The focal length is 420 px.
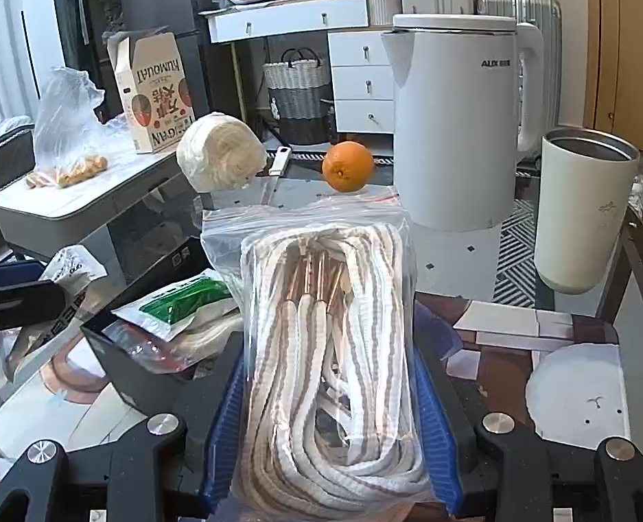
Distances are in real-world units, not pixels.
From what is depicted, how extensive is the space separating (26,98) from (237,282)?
151.00 inches

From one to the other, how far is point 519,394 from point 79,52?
3102 mm

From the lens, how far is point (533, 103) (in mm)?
432

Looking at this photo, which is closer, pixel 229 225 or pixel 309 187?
pixel 229 225

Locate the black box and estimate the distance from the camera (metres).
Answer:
(132,368), 0.216 metres

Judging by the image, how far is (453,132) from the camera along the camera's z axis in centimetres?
38.4

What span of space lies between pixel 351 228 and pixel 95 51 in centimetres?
297.4

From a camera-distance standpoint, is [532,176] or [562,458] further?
[532,176]

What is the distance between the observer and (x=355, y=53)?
1.675 metres

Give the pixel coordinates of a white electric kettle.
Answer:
(464, 121)

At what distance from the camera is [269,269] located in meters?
0.130

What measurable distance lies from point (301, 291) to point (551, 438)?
0.652ft

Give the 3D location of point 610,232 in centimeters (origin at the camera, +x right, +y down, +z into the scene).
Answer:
(23.0, -2.0, 27.8)

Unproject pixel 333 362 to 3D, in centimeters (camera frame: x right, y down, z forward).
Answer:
(0.3, 2.8, 11.2)

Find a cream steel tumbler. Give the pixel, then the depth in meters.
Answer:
(581, 210), 0.277 meters

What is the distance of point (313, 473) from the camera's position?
91 mm

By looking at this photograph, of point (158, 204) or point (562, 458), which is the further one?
point (158, 204)

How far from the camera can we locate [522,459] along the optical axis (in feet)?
0.214

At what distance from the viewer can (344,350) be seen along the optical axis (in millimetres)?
114

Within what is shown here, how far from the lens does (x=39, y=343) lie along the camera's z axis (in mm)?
168

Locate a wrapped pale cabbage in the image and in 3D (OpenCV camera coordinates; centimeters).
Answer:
(221, 162), at (-13.9, -13.5, 56.0)
